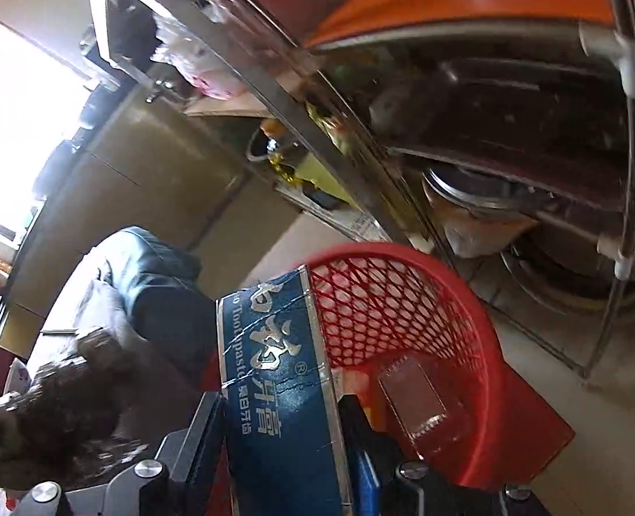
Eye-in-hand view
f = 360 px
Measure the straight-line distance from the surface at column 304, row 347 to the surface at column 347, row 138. Roughly 38.2 centimeters
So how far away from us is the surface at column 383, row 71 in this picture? Roughly 66.1 centimeters
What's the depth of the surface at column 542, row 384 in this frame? Roughly 52.5 centimeters
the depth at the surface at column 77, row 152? Roughly 127.5 centimeters
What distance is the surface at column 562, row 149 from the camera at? Roughly 29.2 centimeters
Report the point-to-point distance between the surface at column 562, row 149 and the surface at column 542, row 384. Roughly 43.4 centimeters
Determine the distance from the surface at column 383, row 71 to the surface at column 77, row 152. Roughly 133.5 centimeters
